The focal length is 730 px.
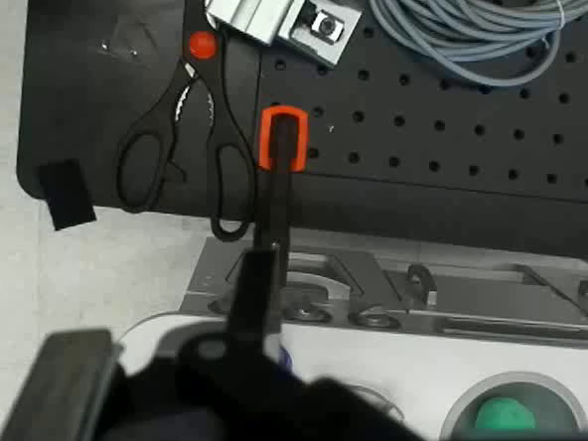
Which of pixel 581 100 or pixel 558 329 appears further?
pixel 558 329

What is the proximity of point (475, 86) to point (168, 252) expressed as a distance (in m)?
0.820

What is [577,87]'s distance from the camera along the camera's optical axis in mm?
448

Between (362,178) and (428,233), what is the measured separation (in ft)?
0.191

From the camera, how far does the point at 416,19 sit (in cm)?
44.3

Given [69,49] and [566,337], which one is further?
[566,337]

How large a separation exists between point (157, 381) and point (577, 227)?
40.9 centimetres

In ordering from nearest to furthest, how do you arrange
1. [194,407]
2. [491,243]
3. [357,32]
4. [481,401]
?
[194,407] → [357,32] → [491,243] → [481,401]

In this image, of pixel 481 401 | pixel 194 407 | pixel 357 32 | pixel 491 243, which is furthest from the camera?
pixel 481 401

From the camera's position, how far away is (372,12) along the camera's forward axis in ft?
1.427

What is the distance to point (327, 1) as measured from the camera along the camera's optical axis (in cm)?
43.0

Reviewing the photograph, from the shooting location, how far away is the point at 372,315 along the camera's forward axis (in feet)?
2.591

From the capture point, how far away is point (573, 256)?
472 millimetres

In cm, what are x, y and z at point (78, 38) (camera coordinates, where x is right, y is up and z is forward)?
(-12.8, 10.9, 44.3)

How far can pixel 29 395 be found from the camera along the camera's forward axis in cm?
10.6

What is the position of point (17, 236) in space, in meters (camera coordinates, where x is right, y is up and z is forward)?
(-0.433, -0.025, 1.184)

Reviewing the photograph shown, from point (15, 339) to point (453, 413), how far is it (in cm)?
76.4

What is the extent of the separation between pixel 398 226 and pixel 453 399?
359mm

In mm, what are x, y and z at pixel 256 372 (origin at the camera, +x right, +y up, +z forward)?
(-5, -23, 110)

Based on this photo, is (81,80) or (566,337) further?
(566,337)

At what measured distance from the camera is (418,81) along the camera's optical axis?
17.53 inches

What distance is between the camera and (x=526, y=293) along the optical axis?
938 mm

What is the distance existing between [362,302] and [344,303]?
1.01 inches
